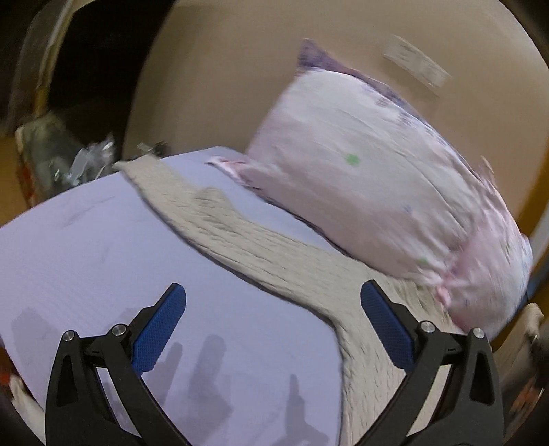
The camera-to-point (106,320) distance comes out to 4.5 inches.
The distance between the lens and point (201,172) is 14.1 inches.
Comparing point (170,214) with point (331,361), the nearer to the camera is point (331,361).
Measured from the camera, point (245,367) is 5.6 inches away.
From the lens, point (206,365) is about 5.1 inches away.
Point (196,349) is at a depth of 5.4 inches.
